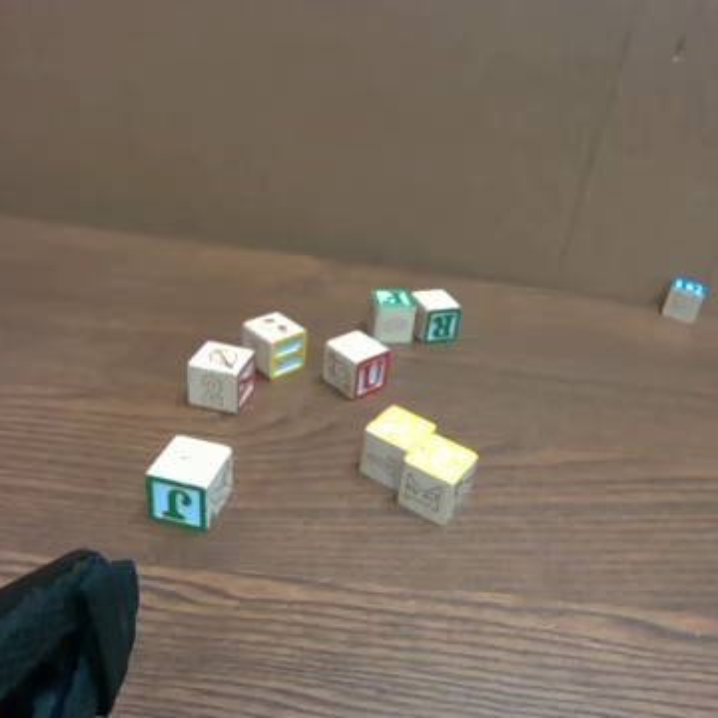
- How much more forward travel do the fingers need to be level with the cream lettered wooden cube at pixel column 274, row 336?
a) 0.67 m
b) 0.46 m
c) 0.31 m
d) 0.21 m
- c
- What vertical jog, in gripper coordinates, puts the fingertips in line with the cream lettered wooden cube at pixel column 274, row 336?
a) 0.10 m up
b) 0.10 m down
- b
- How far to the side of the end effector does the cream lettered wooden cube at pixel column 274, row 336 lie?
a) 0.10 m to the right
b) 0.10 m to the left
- b
